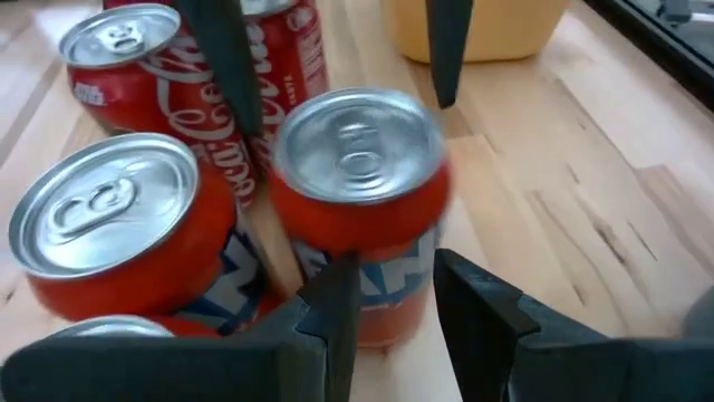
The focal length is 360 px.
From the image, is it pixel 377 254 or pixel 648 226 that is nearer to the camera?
pixel 377 254

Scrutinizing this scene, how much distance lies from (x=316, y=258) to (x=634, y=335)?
0.19 m

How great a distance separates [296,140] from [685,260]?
25.1cm

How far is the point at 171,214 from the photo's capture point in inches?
4.04

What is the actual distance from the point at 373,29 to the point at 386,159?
1.114ft

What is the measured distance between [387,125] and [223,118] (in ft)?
0.41

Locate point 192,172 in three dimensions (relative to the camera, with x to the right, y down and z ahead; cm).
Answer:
(-5.3, -1.0, 11.3)

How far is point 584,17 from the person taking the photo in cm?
39.4

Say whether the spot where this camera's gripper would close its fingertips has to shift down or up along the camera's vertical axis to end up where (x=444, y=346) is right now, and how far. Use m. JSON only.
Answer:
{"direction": "down", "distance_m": 0.060}

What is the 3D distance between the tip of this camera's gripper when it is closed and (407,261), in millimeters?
6

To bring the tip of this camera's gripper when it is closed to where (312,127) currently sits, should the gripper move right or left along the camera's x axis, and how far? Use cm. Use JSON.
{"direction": "left", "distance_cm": 2.6}

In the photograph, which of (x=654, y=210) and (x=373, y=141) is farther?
(x=654, y=210)

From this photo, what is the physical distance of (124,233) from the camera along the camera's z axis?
100mm

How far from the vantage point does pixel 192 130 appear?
18.6 centimetres

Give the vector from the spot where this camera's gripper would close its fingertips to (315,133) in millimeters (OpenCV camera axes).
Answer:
(-26, -41, 6)

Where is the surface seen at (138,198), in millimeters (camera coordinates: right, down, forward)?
(-67, -2, 107)

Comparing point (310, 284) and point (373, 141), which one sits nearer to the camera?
point (310, 284)

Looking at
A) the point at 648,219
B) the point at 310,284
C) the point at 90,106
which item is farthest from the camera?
the point at 648,219

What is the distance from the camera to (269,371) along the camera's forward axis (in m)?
0.04

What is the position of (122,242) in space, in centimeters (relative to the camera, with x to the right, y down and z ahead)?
(-6.5, 1.1, 9.8)

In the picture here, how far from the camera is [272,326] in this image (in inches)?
2.42

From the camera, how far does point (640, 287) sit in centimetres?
21.3

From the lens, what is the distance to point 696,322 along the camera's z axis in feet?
0.60

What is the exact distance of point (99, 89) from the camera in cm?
15.9

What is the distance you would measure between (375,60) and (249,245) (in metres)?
0.29

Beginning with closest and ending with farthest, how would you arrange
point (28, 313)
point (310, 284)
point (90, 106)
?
point (310, 284), point (90, 106), point (28, 313)
